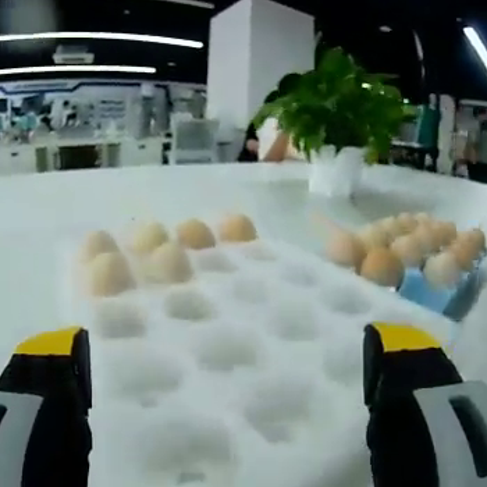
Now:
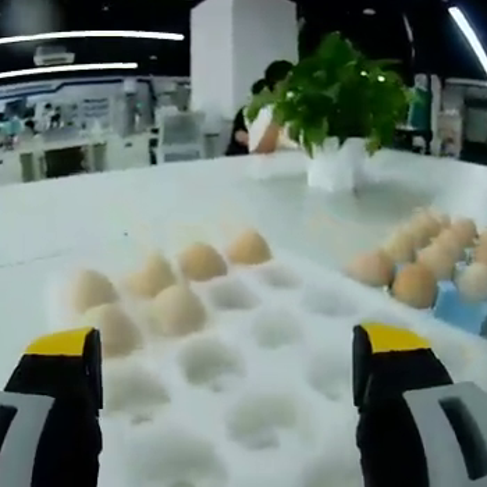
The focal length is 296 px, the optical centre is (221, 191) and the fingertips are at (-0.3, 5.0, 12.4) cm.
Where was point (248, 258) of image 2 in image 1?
[237, 236]
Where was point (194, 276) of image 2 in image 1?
[187, 245]
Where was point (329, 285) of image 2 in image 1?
[301, 262]
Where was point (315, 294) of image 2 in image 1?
[288, 269]
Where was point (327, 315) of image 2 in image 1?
[295, 283]
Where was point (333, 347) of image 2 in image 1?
[295, 306]
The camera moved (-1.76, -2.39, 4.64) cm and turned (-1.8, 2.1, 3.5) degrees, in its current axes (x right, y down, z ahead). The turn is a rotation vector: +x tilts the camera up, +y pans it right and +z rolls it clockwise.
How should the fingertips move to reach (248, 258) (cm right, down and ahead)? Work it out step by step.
In image 1: (237, 236)
Lens distortion: small
Corrected for the turn = (237, 236) rotated by (1.8, -2.1, -3.5) degrees = (229, 226)
Parallax in y = 226 - 258 = -32 px
Pixels from centre = 226 - 191 = 35 px
Depth = (focal length · move down - pixels from centre · move ahead) / parallax = (296 · (-2.39) - 35 · 4.64) / (-32) = (-707.44 - 162.4) / (-32) = -869.84 / (-32) = 27.2 cm
Right of the camera = (x - centre x) · depth / focal length = (248 - 221) · 27.2 / 296 = 2.5 cm
Down from the camera = (y - centre y) · depth / focal length = (258 - 191) · 27.2 / 296 = 6.2 cm
From the fingertips = (right, down, depth) - fingertips = (2.5, 6.2, 27.2) - (-0.3, 5.0, 12.4) = (2.8, 1.2, 14.8) cm
Would the fingertips close on that exact spot? no
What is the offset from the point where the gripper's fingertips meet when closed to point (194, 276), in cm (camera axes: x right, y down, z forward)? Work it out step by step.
In image 1: (187, 245)
Lens distortion: small
Corrected for the turn = (187, 245) rotated by (1.8, -2.1, -3.5) degrees = (179, 238)
Parallax in y = 238 - 276 = -38 px
Pixels from centre = 238 - 191 = 47 px
Depth = (focal length · move down - pixels from centre · move ahead) / parallax = (296 · (-2.39) - 47 · 4.64) / (-38) = (-707.44 - 218.08) / (-38) = -925.52 / (-38) = 24.4 cm
Right of the camera ≈ -2.3 cm
Down from the camera ≈ 7.2 cm
From the fingertips = (right, down, depth) - fingertips = (-2.3, 7.2, 24.4) - (-0.3, 5.0, 12.4) = (-2.0, 2.2, 12.0) cm
Would the fingertips close on that exact spot? no
